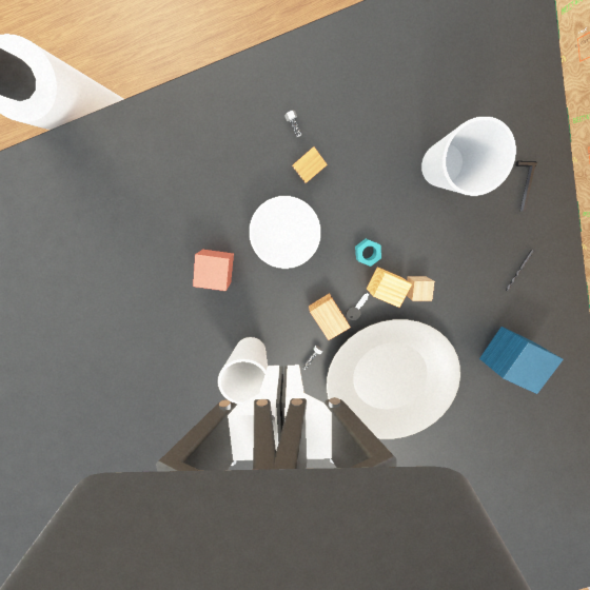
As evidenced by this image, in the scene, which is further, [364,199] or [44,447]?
[44,447]

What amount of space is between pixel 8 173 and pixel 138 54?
72.5cm

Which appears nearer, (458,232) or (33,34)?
(458,232)

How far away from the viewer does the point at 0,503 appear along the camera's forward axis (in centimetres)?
58.5

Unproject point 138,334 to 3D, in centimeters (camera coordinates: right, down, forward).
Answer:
(-23.6, 6.0, 50.5)

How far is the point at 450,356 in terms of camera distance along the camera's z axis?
1.679 feet

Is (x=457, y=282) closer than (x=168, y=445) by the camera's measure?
Yes

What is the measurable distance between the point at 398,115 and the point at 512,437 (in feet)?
1.83

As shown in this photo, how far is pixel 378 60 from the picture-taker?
16.31 inches

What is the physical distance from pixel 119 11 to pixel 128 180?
0.82 metres

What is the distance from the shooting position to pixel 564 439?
23.03 inches

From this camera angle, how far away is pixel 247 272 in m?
0.48

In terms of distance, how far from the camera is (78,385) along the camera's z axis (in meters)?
0.53

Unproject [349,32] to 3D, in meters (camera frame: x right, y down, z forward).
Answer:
(0.066, -0.318, 0.405)

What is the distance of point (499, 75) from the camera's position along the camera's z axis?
42.3 centimetres

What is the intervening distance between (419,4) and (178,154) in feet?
1.13

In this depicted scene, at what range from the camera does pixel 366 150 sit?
443 mm
